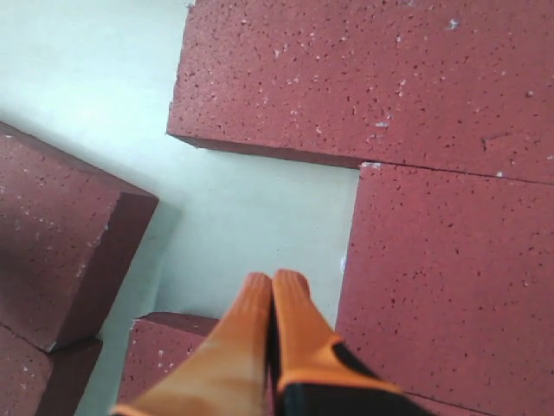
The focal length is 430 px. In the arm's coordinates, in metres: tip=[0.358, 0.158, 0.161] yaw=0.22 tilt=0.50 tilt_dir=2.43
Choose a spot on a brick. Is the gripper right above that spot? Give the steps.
Brick: at (445, 305)
Where the gripper would land: (340, 255)
Offset right in the image ≈ 0.055 m
Offset up in the image ≈ -0.023 m
Image right, in the arm's axes = (cos(yaw), sin(yaw)) = (cos(0.22), sin(0.22)) = (0.976, 0.218)
Image up, in the arm's axes = (-sin(yaw), cos(yaw)) = (-0.218, 0.976)
Move = offset right * image right + offset up * image up = 0.055 * (0.976, 0.218) + (-0.023) * (-0.218, 0.976) = (0.059, -0.010) m
Target = tip + move = (0.358, 0.158) + (0.059, -0.010) = (0.417, 0.148) m
Distance to move = sqrt(0.059^2 + (-0.010)^2) = 0.060 m
Lined up (within 0.02 m)? 0.060 >= 0.02, so no
